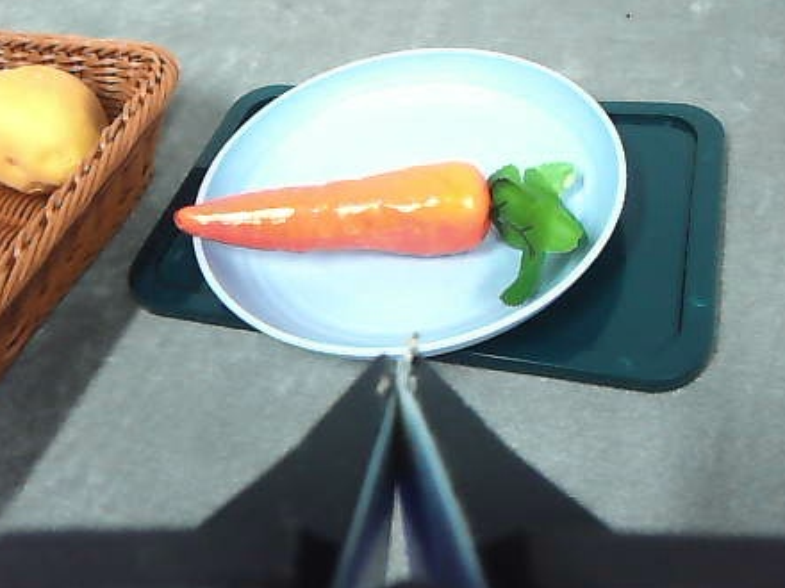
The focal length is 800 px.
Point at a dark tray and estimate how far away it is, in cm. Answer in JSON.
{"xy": [669, 259], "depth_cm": 34.6}
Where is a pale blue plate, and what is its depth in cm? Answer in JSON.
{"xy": [402, 116], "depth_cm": 42.8}
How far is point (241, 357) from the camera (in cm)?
35.8
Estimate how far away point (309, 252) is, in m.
0.38
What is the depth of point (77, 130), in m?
0.39
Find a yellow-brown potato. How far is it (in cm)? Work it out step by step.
Pixel: (29, 127)
Edge pixels: (0, 182), (56, 68)
Size in the image = sqrt((56 - 0)**2 + (182 - 68)**2) = 127 px
True size ~ 6.4 cm
Distance = focal length * true size / size in the image = 800 * 6.4 / 127 = 40.3 cm
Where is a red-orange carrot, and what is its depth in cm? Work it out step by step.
Pixel: (339, 209)
Edge pixels: (212, 241), (491, 202)
Size in the image = sqrt((491 - 212)**2 + (241 - 202)**2) = 282 px
True size ~ 12.4 cm
Distance = focal length * true size / size in the image = 800 * 12.4 / 282 = 35.2 cm
